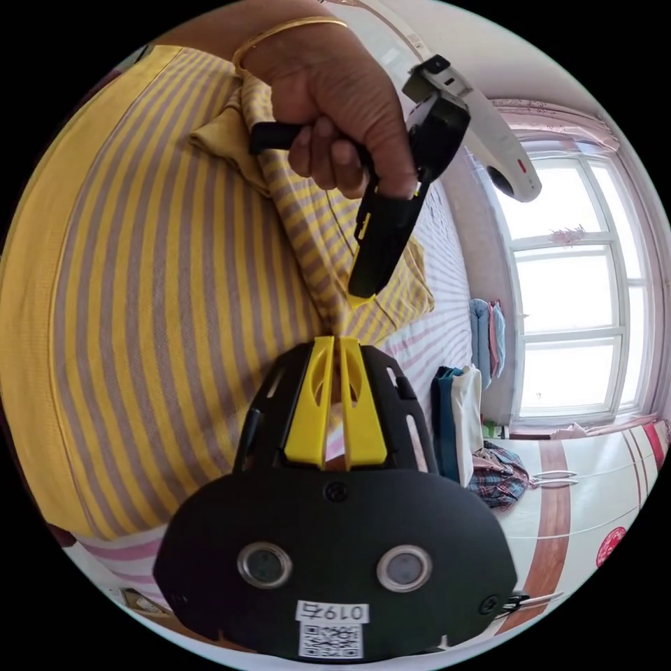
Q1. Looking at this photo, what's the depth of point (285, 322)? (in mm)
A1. 198 millimetres.

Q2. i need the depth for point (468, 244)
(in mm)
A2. 1880 millimetres.

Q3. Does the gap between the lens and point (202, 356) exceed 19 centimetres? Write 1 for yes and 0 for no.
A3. 0

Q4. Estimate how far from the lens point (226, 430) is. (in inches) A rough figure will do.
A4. 5 inches.

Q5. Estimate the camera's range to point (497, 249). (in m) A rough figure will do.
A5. 1.70 metres.

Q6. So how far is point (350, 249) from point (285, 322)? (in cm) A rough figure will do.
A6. 18 centimetres.

